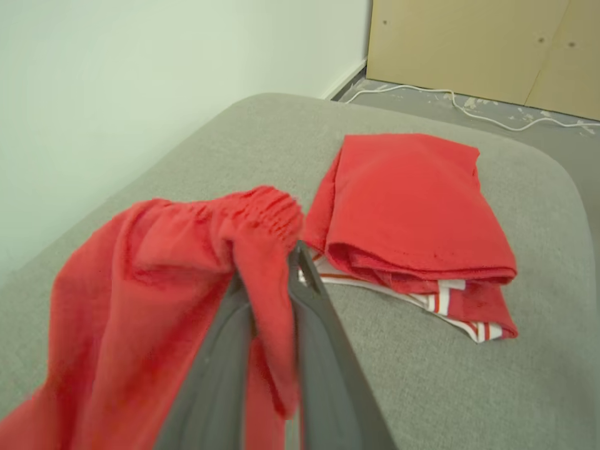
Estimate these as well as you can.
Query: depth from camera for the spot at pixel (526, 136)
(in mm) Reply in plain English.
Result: The distance from the camera to the spot at pixel (526, 136) is 1004mm.
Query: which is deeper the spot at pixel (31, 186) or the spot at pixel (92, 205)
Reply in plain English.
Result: Checking the spot at pixel (31, 186) against the spot at pixel (92, 205), the farther from the camera turns out to be the spot at pixel (92, 205).
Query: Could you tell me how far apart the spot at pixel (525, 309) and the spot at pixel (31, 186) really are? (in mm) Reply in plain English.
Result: The actual distance between the spot at pixel (525, 309) and the spot at pixel (31, 186) is close to 560mm.
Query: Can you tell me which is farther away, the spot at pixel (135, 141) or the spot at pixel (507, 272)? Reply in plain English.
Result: Between the spot at pixel (135, 141) and the spot at pixel (507, 272), the object deeper in the scene is the spot at pixel (135, 141).
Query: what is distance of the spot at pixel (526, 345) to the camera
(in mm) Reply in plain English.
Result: By my estimate, the spot at pixel (526, 345) is 234mm from the camera.
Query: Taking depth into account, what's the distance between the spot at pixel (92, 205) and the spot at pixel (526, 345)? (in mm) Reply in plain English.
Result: Taking depth into account, the spot at pixel (92, 205) and the spot at pixel (526, 345) are 554mm apart.
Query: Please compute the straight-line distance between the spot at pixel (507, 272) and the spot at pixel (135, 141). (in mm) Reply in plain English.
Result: The spot at pixel (135, 141) lies at a distance from the spot at pixel (507, 272) of about 521mm.
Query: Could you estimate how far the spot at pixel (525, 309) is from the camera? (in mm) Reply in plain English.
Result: The distance between the camera and the spot at pixel (525, 309) comes out to 252mm.
